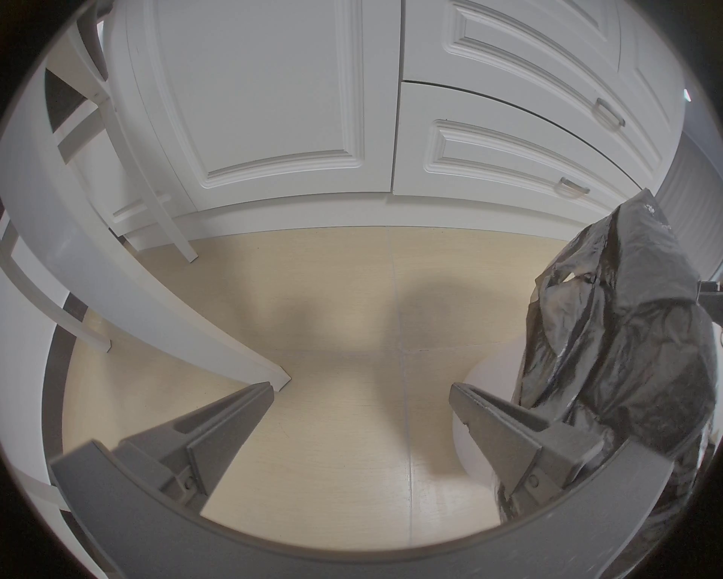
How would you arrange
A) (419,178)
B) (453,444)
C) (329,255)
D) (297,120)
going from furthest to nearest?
(329,255), (419,178), (297,120), (453,444)

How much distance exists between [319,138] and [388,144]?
4.04 inches

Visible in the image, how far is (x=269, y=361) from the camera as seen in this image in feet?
0.695

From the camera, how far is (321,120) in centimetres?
21.9

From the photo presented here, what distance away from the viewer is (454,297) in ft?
1.001

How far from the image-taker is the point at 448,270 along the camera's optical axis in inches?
13.23

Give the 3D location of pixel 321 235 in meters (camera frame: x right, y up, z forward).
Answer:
(-0.081, 0.111, 0.389)

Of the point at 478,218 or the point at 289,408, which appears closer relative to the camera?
the point at 289,408

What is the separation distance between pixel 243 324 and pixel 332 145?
312mm

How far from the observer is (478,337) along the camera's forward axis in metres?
0.266

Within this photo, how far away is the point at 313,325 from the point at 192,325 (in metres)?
0.197

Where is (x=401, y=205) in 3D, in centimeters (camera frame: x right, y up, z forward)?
(7.7, 16.2, 35.1)

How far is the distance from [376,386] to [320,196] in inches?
12.82

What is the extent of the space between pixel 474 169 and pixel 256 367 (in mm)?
420

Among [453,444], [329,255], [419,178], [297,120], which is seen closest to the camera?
[453,444]

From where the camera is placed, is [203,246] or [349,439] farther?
[203,246]

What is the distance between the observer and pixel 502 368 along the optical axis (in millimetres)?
237

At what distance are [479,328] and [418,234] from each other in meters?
0.218

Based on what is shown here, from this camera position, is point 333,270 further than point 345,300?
Yes

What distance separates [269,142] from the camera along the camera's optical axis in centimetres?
23.7

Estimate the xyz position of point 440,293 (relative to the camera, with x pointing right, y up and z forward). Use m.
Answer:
(0.131, -0.006, 0.311)

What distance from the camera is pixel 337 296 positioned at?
0.311 m

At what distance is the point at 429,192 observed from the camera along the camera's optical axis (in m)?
0.317
